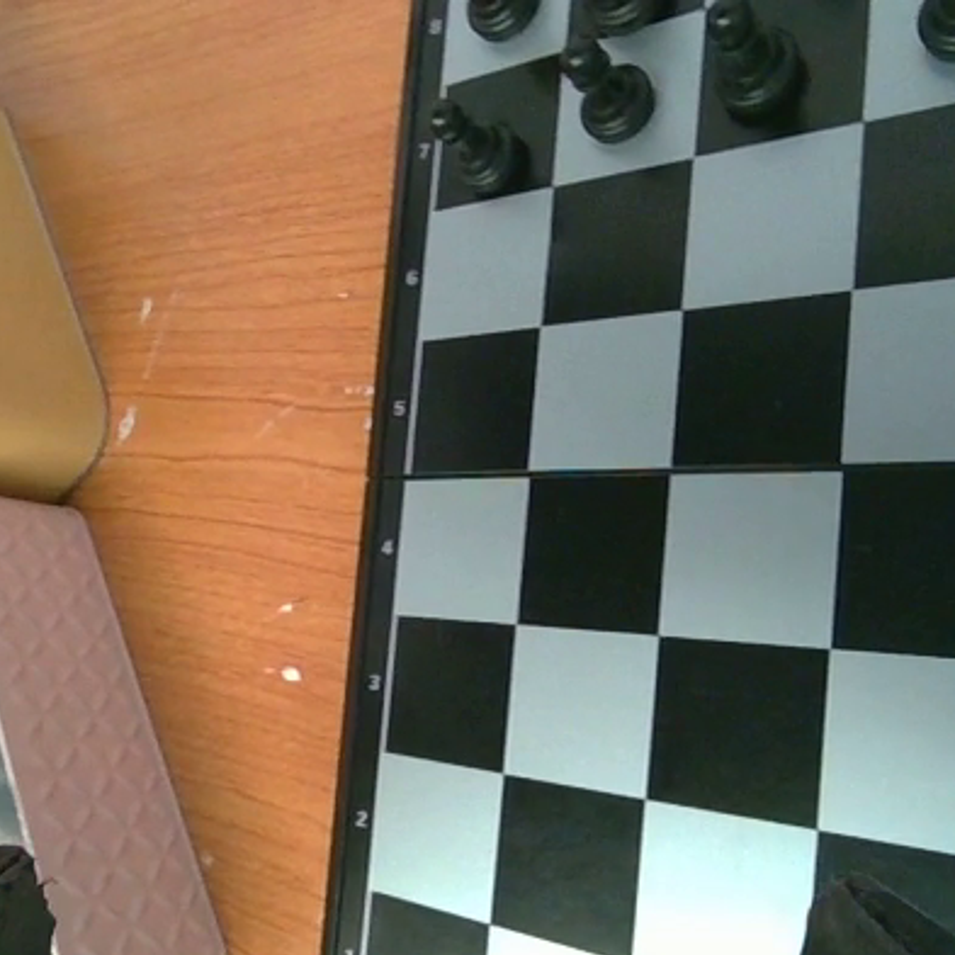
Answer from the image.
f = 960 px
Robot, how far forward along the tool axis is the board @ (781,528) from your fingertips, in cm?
8.9

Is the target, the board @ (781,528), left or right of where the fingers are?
right

